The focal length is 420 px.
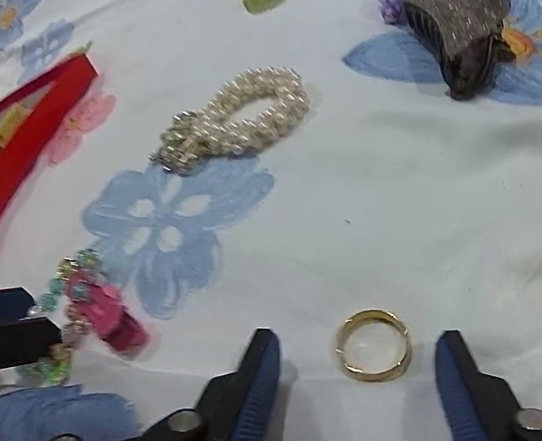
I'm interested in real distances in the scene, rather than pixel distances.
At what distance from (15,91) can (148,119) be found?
0.860ft

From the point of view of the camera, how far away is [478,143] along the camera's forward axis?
0.515 ft

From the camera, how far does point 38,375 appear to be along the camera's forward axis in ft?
0.520

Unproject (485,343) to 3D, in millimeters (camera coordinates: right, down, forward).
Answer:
(63, 37, 110)

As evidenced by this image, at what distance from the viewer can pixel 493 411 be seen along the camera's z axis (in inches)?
2.82

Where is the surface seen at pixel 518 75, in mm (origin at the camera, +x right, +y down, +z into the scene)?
(118, -73, 173)

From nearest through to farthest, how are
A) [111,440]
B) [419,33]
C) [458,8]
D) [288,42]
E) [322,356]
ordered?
[111,440] → [322,356] → [458,8] → [419,33] → [288,42]

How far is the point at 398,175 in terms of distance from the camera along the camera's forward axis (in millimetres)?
162

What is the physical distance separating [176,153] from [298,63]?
0.089 metres

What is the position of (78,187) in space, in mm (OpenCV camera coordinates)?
(-122, -21, 245)

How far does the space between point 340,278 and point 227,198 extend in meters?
0.070

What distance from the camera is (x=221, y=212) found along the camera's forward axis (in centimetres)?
18.6

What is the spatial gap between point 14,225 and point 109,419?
195mm

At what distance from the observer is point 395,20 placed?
244 millimetres

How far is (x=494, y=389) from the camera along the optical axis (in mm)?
78

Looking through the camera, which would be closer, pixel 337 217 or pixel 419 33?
pixel 337 217

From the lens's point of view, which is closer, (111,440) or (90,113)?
(111,440)

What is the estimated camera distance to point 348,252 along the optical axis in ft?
0.491

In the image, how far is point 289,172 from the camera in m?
0.185

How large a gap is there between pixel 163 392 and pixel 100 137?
19.5 cm

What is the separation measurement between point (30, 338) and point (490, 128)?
0.211 metres

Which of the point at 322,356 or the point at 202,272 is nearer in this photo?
the point at 322,356

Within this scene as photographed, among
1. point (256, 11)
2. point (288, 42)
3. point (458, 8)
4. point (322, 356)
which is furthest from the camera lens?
point (256, 11)
